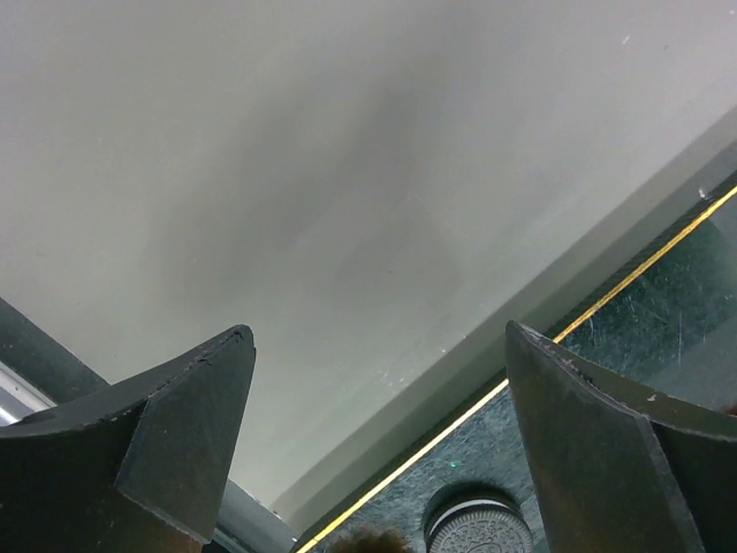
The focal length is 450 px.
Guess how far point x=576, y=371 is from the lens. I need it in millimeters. 99 mm.
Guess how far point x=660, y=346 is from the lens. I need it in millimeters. 188 mm.
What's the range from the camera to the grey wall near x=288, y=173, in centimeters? 16.9 cm.
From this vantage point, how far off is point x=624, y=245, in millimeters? 180 mm.
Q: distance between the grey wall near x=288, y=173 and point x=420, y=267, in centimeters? 6.3 cm.
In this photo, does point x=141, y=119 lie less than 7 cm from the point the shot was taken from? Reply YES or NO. NO.
